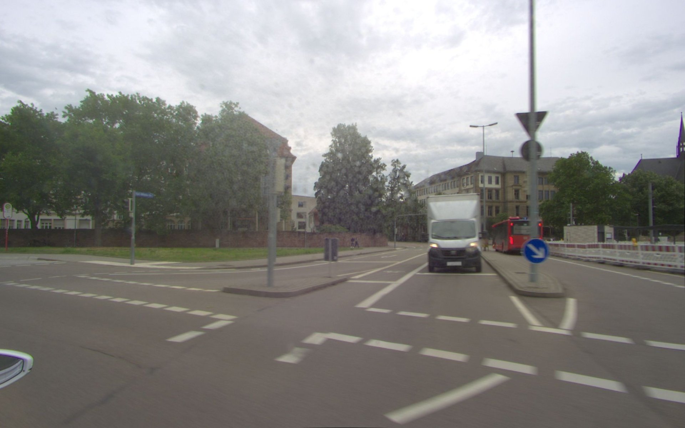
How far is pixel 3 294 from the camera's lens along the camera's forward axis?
866 centimetres

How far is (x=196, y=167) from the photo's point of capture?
48514 millimetres

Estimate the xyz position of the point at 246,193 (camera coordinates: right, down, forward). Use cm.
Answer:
(-1228, -330, 4463)

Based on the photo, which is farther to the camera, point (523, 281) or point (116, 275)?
point (116, 275)

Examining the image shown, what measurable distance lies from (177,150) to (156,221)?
374 inches

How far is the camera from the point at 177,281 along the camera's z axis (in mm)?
10984

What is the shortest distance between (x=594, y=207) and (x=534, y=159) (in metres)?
84.2

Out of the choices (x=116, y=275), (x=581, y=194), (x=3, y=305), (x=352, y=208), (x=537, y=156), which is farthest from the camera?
(x=581, y=194)

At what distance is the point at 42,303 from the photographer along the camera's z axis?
7.44m

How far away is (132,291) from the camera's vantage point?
8825 millimetres

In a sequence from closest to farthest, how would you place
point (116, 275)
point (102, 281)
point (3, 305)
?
point (3, 305), point (102, 281), point (116, 275)

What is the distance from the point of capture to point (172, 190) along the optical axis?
41343 millimetres

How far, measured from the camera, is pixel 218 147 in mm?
41860

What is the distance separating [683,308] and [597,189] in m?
83.3

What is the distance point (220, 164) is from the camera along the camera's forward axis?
4151 cm

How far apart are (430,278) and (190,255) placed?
16.8 meters

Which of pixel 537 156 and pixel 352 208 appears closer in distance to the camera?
pixel 537 156

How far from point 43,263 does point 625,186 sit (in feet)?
320

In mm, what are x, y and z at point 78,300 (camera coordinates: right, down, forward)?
(-5860, 1707, 7762)

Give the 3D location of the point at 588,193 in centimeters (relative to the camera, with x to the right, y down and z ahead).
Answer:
(5422, -573, 7745)

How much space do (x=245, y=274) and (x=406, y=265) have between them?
8231mm

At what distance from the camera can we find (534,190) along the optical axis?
9475 millimetres

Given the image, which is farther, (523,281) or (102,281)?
(102,281)
